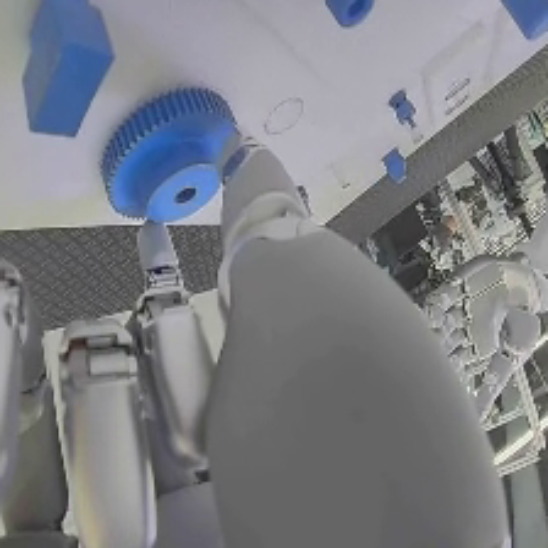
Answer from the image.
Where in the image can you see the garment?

I can't tell, because I don't see any garment.

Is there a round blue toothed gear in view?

Yes.

